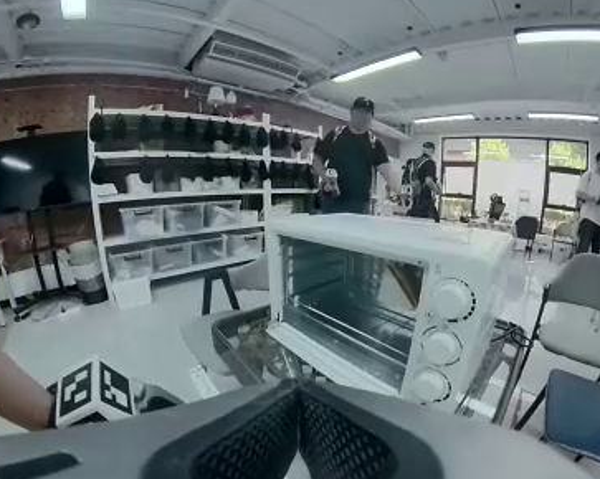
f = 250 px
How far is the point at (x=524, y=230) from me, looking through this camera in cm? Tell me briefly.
Roughly 396 cm.
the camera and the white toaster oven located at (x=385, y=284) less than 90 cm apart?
yep
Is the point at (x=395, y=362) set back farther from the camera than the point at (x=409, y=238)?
yep
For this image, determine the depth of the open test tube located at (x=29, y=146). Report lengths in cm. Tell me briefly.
This photo doesn't show any open test tube.
